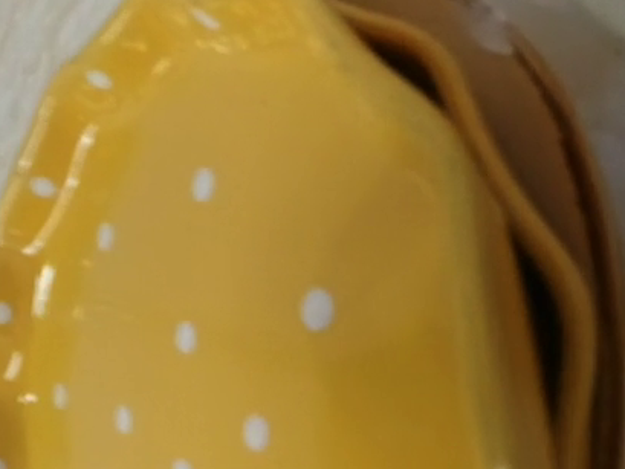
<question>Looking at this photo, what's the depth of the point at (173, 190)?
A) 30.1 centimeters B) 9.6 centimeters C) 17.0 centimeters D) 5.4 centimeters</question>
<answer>C</answer>
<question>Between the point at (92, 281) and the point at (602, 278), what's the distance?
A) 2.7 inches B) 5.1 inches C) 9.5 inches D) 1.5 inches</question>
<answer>B</answer>
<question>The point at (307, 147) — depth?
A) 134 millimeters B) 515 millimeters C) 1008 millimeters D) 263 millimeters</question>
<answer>A</answer>
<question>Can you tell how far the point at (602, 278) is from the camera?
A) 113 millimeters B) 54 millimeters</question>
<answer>A</answer>
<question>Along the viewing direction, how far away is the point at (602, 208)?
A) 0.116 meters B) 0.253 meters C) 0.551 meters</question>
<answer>A</answer>
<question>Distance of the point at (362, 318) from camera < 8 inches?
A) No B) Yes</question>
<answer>B</answer>
